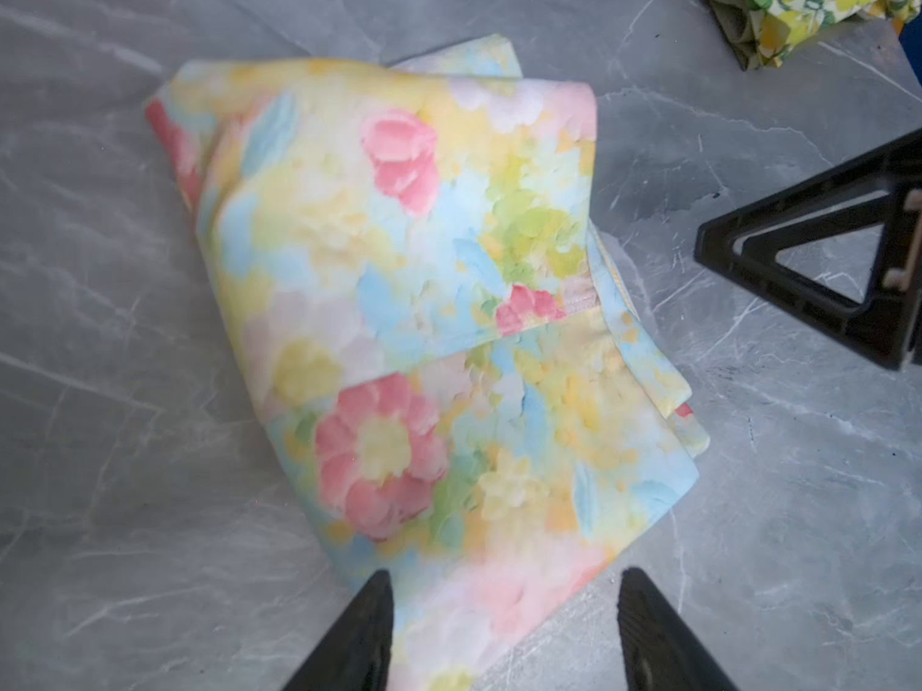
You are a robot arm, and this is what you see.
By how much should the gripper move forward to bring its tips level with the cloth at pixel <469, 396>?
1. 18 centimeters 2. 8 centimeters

2. 8 centimeters

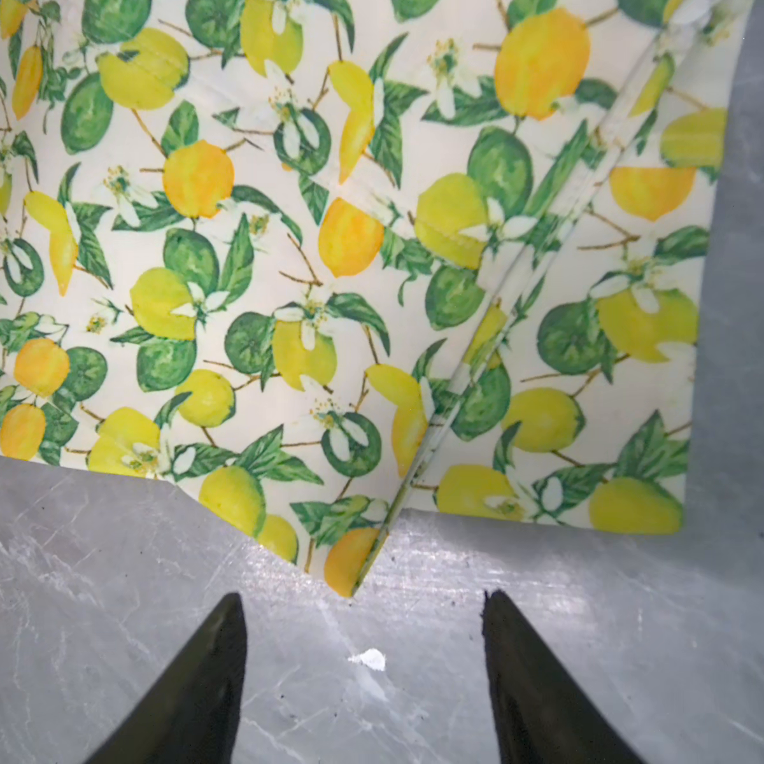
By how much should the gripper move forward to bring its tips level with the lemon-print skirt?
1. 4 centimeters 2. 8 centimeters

2. 8 centimeters

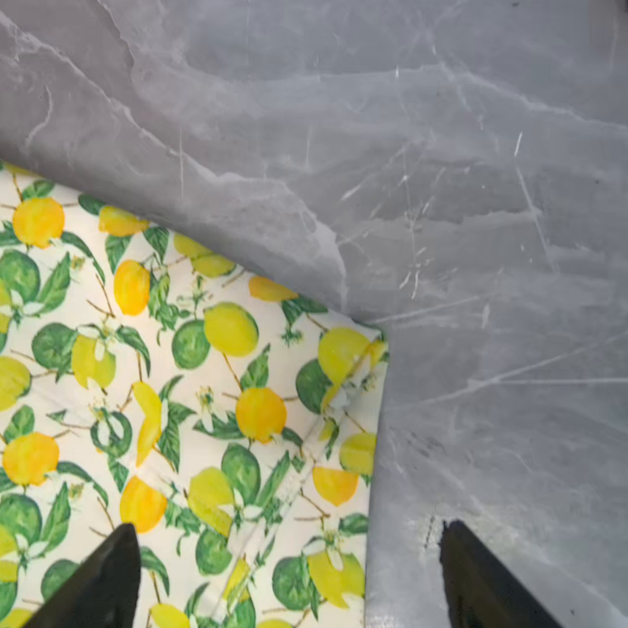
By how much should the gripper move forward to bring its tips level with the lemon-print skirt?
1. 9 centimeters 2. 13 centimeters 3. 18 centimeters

1. 9 centimeters

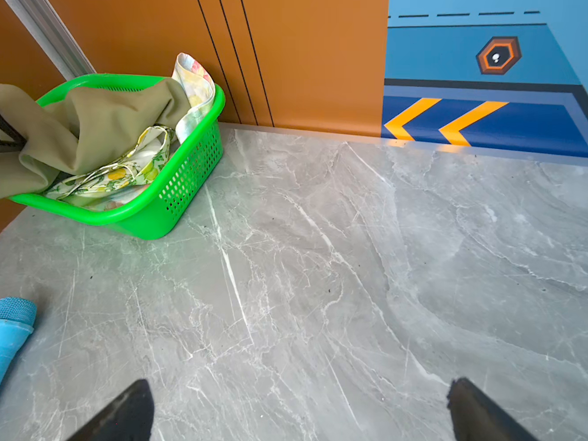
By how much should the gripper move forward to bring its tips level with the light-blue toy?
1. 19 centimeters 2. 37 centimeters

1. 19 centimeters

